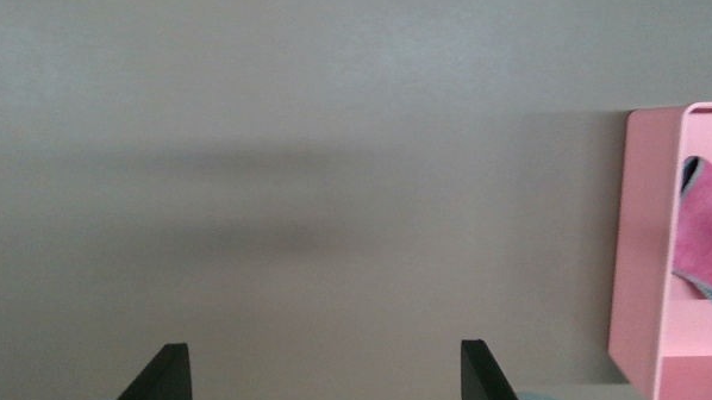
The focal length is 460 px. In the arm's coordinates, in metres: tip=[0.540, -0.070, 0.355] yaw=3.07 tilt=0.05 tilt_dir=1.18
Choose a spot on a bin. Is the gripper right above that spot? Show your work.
Bin: at (647, 249)
Going straight down, the gripper lands at: (350, 180)
Gap right in the picture ≈ 0.308 m
Gap up in the picture ≈ -0.066 m
Picture right, in the arm's axes = (cos(yaw), sin(yaw)) = (cos(3.07), sin(3.07)) = (-0.997, 0.072)
Picture up, in the arm's axes = (-sin(yaw), cos(yaw)) = (-0.072, -0.997)
Move = gap right × picture right + gap up × picture up = 0.308 × (-0.997, 0.072) + (-0.066) × (-0.072, -0.997) = (-0.302, 0.088) m
Target = tip + move = (0.540, -0.070) + (-0.302, 0.088) = (0.238, 0.018) m
Distance to move = √((-0.302)² + 0.088²) = 0.315 m
Lined up (within 0.02 m)? 0.315 ≥ 0.02, so no
